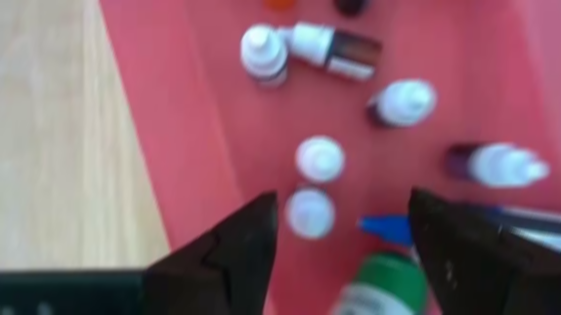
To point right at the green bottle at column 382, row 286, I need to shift 0.018m to the right and 0.041m down.
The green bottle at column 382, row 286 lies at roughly 0.125m from the camera.
